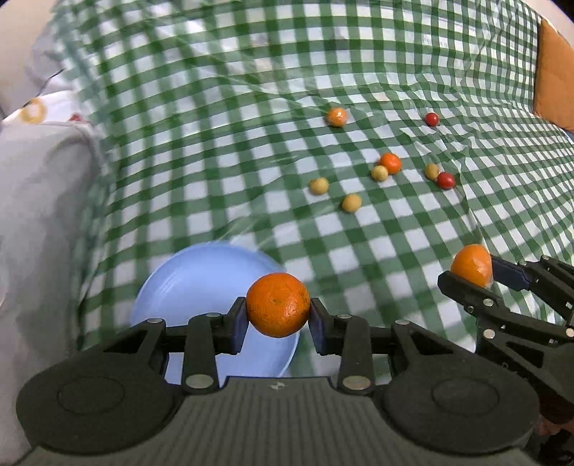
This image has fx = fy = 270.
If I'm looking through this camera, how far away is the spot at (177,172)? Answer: 427 mm
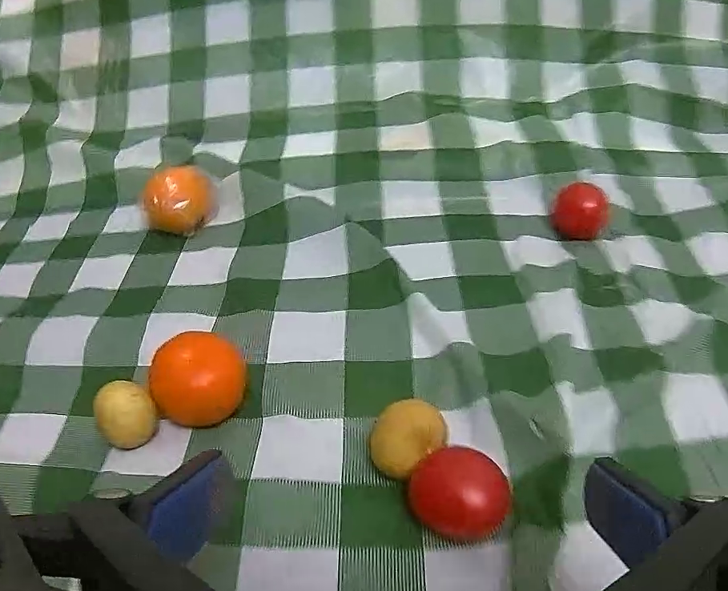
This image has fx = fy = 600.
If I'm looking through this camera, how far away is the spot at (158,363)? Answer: 218 mm
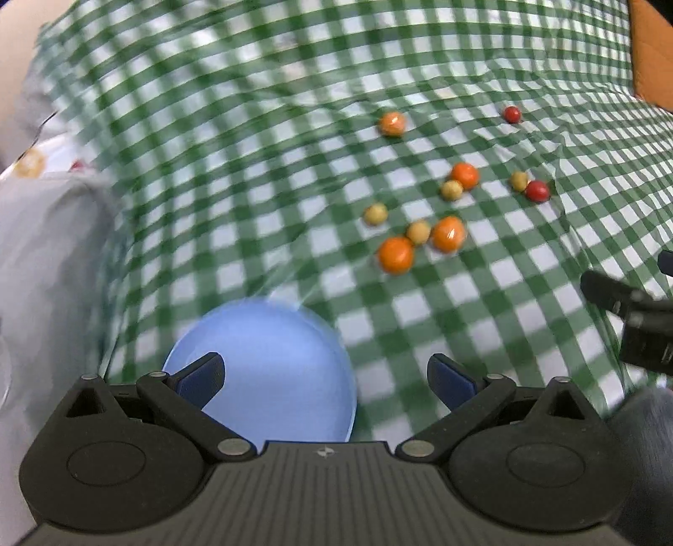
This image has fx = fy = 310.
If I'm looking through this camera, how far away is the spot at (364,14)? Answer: 384 mm
